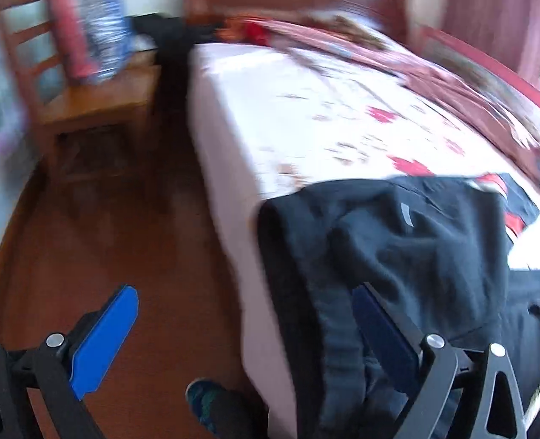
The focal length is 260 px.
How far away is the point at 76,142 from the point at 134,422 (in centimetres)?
113.9

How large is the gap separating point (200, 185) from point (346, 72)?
2.533 ft

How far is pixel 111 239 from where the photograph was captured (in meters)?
0.84

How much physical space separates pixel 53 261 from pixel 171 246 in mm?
483

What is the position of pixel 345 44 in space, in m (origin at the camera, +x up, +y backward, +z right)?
(0.828, -1.024, 0.386)

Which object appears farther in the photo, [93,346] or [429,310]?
[429,310]

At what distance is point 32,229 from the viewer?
0.78 m

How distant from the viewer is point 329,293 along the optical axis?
0.22 metres

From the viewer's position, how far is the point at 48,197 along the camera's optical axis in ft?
2.92

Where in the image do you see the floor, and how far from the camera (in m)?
(95, 235), 0.833 m

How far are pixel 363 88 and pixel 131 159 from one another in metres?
0.89

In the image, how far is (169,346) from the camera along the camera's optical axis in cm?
64.9

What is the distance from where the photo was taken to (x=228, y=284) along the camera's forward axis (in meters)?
0.82

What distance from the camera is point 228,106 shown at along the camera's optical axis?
19.86 inches

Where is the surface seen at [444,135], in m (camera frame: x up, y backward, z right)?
(0.246, -0.636, 0.536)

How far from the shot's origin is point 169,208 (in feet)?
3.23

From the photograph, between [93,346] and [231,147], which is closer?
[93,346]
